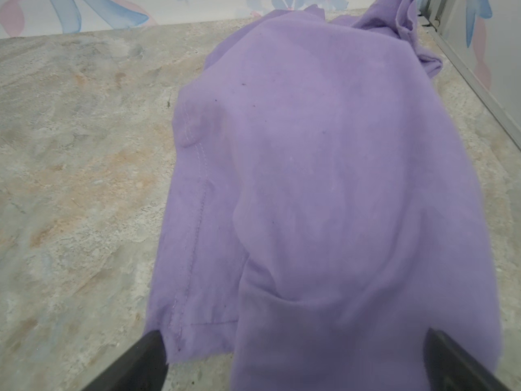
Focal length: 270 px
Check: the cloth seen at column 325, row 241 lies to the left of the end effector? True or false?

false

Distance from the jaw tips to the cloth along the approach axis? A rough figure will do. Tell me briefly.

2 inches.

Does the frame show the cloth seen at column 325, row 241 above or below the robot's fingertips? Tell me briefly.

The cloth seen at column 325, row 241 appears above the robot's fingertips in the frame.

